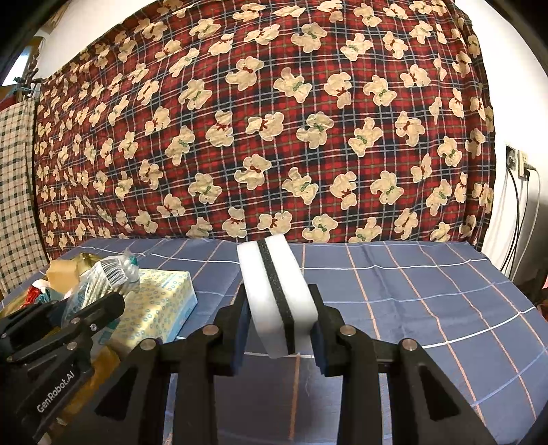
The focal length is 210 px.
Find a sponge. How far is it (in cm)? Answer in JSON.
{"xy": [282, 306], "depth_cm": 8.4}
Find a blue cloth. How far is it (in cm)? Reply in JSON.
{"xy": [444, 295], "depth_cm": 23.5}
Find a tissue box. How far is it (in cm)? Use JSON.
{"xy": [157, 311], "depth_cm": 17.4}
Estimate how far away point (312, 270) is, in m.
0.345
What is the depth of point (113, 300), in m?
0.109
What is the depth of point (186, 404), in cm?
4.1
